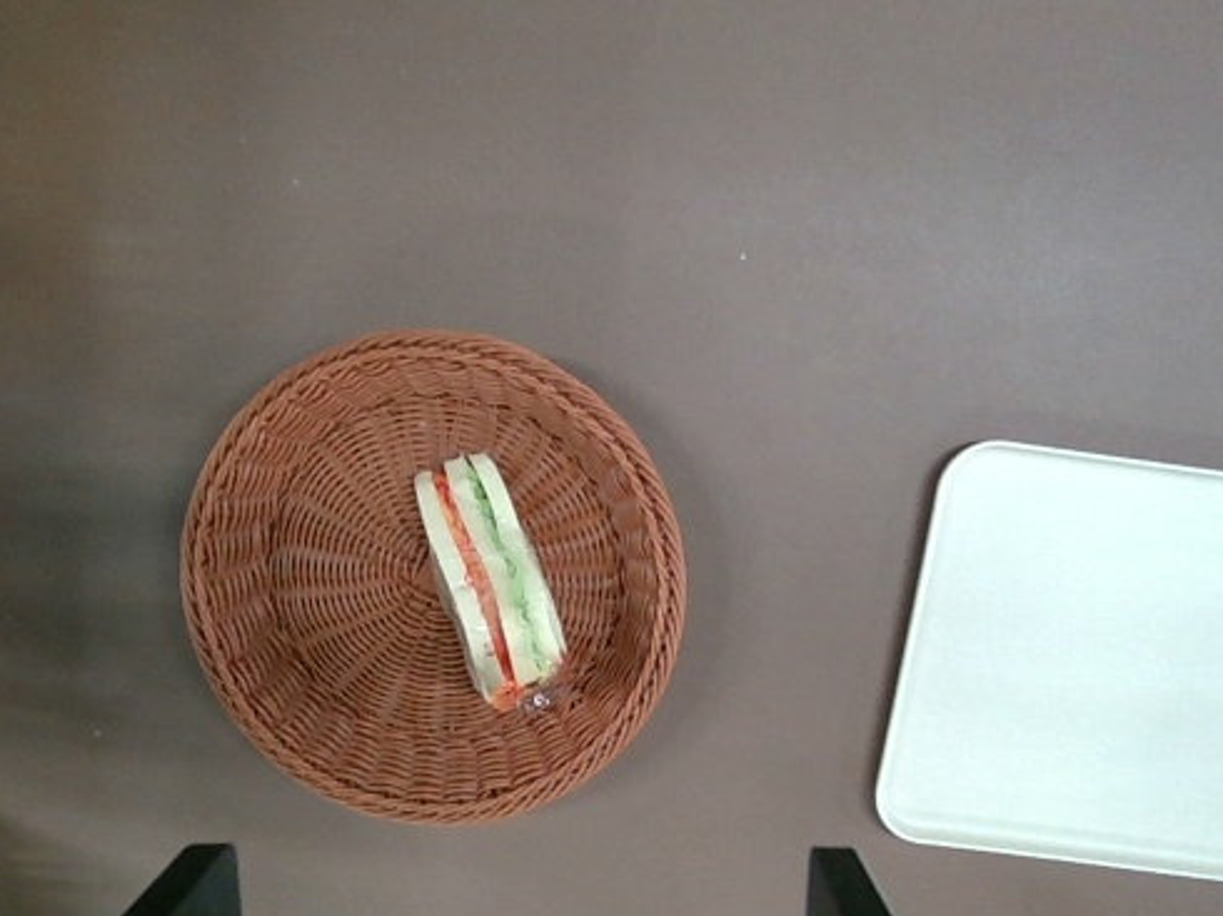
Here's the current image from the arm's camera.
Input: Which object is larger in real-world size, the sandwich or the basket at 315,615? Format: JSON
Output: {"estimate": "basket"}
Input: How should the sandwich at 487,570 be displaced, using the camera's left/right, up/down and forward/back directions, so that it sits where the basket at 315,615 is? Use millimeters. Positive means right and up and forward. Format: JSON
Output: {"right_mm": -118, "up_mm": -30, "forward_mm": 84}
